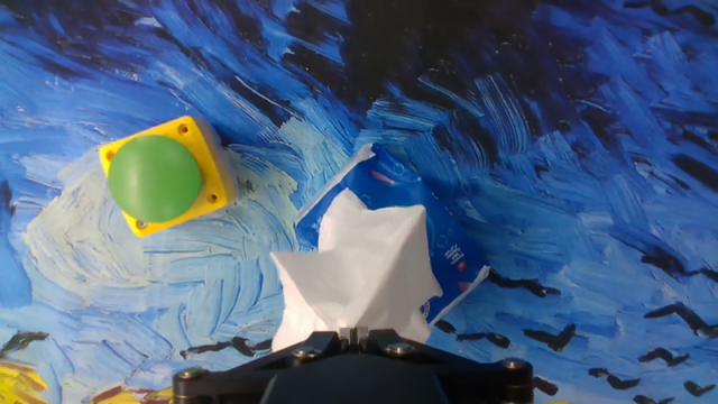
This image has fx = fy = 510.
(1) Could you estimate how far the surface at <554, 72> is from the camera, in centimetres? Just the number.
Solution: 43.6
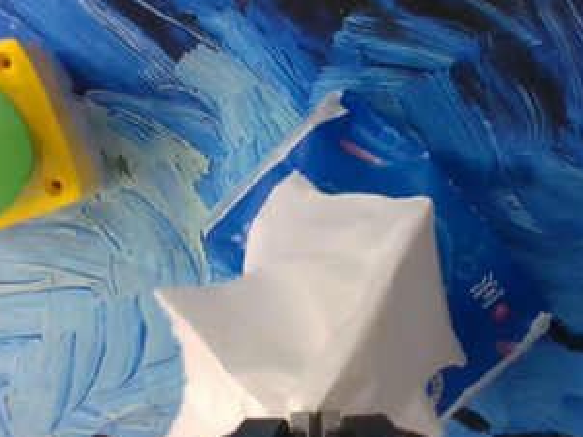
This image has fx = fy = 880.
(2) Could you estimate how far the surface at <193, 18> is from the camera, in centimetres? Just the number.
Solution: 41.2
